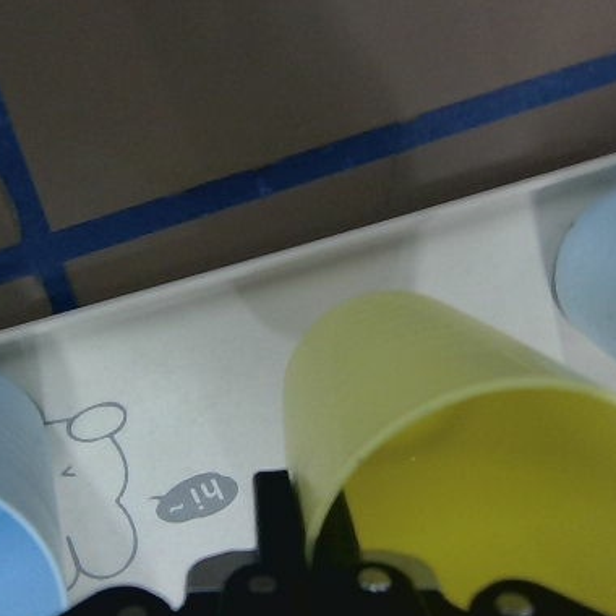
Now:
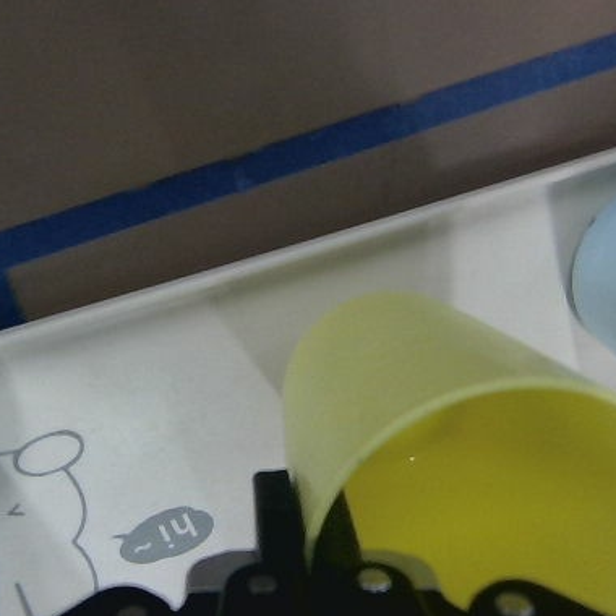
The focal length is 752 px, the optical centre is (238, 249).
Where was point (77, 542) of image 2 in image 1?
[119, 501]
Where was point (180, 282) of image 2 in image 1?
[210, 275]
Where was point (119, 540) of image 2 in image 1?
[156, 501]
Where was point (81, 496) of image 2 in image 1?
[124, 461]
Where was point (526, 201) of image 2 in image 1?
[512, 206]
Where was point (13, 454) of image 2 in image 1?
[67, 422]
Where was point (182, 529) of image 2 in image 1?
[210, 492]
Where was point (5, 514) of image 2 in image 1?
[59, 475]
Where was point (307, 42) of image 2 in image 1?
[319, 71]
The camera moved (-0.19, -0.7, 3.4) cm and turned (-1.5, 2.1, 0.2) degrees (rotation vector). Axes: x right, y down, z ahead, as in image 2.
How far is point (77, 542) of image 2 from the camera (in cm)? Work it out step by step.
Same point in image 1: (119, 501)
Lens distortion: small
Without the rotation = (119, 501) rotated by (1.5, -2.1, -0.2) degrees = (93, 481)
Shift in y = 481 - 542 = -61 px
Pixels from centre = 481 - 249 = 232 px
Depth = (focal length · move down - pixels from centre · move ahead) / shift = (752 · (-0.7) - 232 · 3.4) / (-61) = (-526.4 - 788.8) / (-61) = -1315.2 / (-61) = 21.6 cm
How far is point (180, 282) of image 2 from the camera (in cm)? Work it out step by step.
Same point in image 1: (210, 275)
Lens distortion: small
Without the rotation = (210, 275) rotated by (1.5, -2.1, -0.2) degrees = (182, 255)
Shift in y = 255 - 282 = -27 px
Pixels from centre = 255 - 249 = 6 px
Depth = (focal length · move down - pixels from centre · move ahead) / shift = (752 · (-0.7) - 6 · 3.4) / (-27) = (-526.4 - 20.4) / (-27) = -546.8 / (-27) = 20.3 cm
